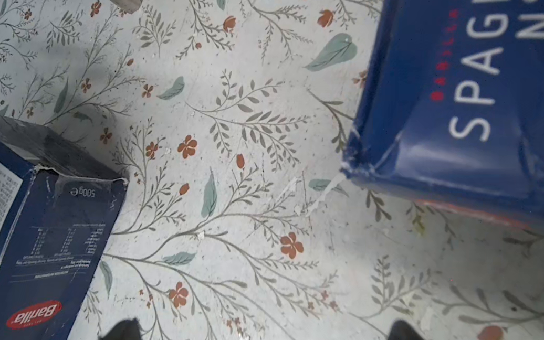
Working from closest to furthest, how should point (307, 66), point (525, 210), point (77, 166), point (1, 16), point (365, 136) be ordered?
1. point (525, 210)
2. point (365, 136)
3. point (307, 66)
4. point (77, 166)
5. point (1, 16)

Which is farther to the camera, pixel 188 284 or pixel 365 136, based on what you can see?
pixel 188 284

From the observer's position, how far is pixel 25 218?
0.221m

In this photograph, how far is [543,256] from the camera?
162 mm

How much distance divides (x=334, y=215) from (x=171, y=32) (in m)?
0.197

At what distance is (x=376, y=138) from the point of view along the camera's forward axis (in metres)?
0.101

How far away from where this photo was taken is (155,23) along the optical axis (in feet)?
0.981

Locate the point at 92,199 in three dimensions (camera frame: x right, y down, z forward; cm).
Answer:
(-13.0, 1.9, 25.5)

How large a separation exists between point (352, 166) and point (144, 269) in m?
0.206

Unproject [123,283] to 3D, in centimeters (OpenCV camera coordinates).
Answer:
(-11.1, 7.8, 26.7)

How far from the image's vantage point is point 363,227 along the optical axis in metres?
0.198

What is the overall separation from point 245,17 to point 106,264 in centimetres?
20.7

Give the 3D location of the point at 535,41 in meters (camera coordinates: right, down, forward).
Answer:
(0.061, -0.028, 0.082)

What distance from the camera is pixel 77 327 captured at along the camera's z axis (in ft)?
0.920

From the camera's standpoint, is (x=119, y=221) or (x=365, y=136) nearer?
(x=365, y=136)

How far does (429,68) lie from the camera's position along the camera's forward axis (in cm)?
9.4

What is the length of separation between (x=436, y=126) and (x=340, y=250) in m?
0.122

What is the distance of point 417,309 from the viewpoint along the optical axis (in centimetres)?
18.1

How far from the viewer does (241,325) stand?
0.221 metres

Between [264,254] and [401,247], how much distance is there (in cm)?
8.0

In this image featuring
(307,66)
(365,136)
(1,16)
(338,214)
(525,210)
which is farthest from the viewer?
(1,16)

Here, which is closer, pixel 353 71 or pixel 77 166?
pixel 353 71

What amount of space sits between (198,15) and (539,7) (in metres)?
0.245
